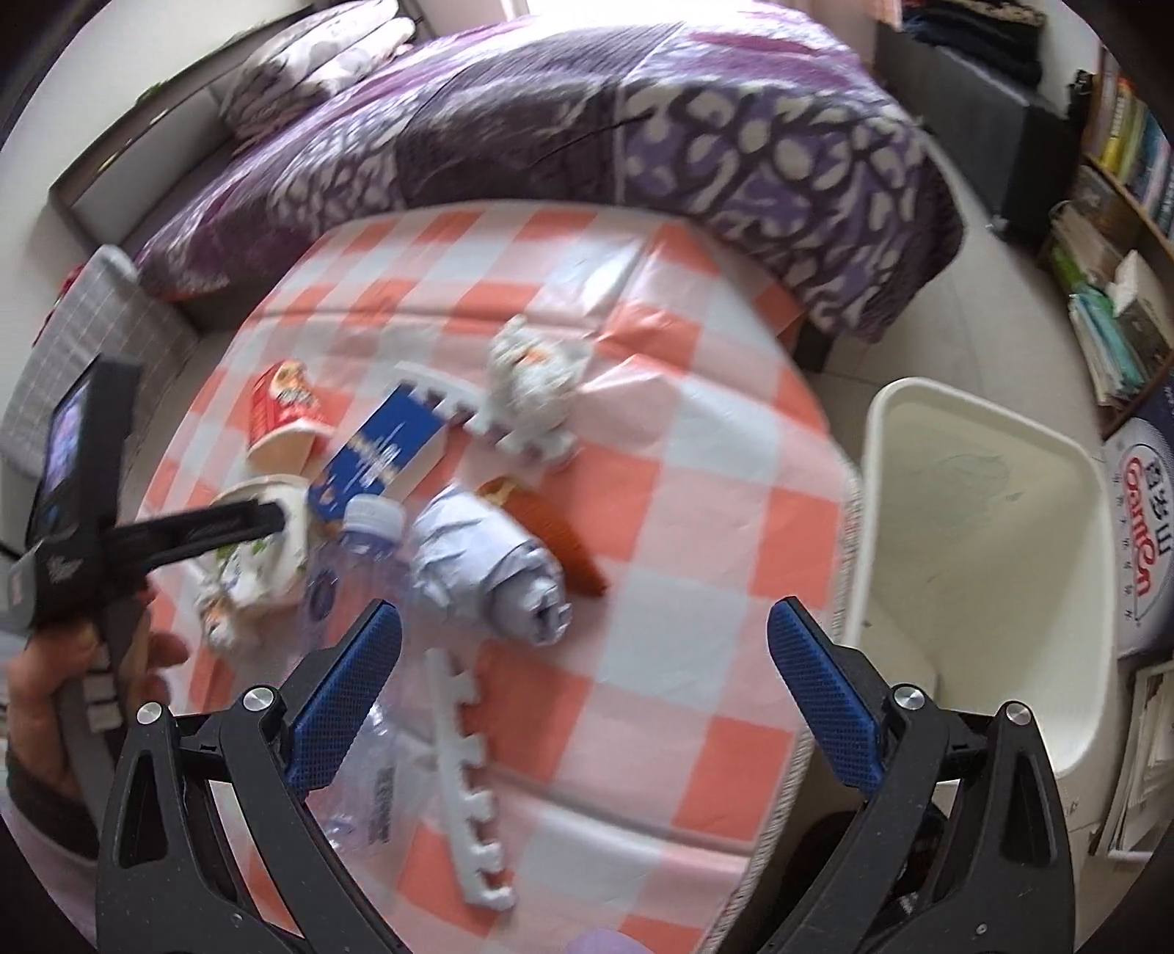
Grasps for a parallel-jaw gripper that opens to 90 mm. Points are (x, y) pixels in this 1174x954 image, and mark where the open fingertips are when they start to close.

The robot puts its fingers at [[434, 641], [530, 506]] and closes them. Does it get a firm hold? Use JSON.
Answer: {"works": true}

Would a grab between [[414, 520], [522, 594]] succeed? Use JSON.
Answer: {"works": false, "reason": "finger_hits_object"}

